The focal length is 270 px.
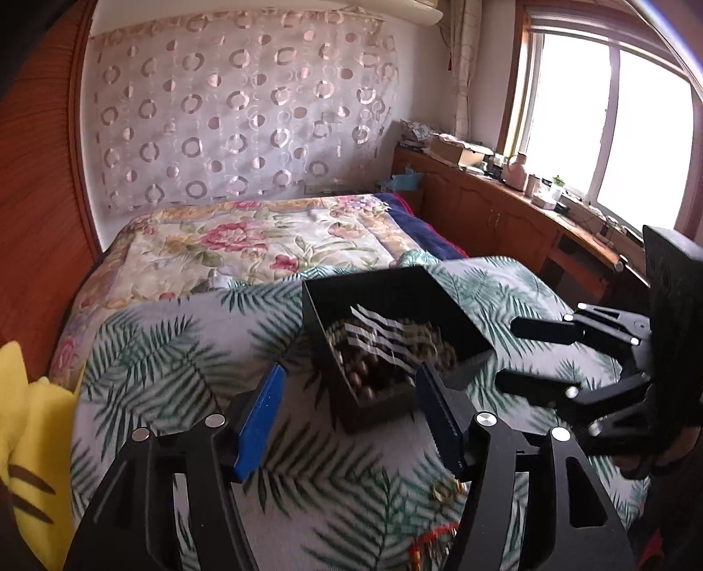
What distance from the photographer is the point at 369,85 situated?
5.087 ft

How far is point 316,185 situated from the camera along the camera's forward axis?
196.3 centimetres

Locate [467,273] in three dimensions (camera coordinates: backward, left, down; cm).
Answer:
(-38.6, -17.8, -3.9)

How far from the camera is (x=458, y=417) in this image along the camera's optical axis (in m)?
0.077

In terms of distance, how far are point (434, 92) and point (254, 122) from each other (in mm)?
1495

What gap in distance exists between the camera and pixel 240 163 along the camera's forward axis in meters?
1.620

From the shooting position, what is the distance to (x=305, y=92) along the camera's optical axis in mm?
1462

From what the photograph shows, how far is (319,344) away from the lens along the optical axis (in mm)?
213

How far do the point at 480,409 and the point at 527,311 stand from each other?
7.96 inches

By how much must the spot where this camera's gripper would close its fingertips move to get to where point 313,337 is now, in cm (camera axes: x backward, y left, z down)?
(-9.5, 3.1, -0.2)

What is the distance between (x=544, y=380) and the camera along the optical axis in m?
0.117

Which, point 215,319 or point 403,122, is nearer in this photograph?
point 215,319

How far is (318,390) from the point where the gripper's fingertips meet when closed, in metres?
0.097

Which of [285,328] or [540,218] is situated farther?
[540,218]

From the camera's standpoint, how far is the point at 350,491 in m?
0.152

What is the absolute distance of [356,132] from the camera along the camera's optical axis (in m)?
1.782

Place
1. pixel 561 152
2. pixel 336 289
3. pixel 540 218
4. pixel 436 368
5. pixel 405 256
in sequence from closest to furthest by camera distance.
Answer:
pixel 436 368
pixel 336 289
pixel 405 256
pixel 540 218
pixel 561 152

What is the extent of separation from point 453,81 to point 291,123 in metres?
1.327

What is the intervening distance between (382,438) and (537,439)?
143 mm

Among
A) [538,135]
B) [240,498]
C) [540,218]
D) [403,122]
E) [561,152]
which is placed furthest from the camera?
[403,122]

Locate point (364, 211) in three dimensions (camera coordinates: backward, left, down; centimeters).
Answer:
(-127.3, -6.3, -43.0)

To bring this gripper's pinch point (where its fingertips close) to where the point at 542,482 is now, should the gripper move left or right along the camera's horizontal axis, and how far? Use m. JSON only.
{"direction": "right", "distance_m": 0.054}

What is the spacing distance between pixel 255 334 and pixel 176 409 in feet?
0.352

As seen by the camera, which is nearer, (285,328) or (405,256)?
(285,328)

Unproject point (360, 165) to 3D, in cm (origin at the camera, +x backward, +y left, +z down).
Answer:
(-195.7, -7.4, -105.8)

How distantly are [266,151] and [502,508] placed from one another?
2.049 m

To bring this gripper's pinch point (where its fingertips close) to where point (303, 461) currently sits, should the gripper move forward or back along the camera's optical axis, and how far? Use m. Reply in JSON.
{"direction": "forward", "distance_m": 0.035}
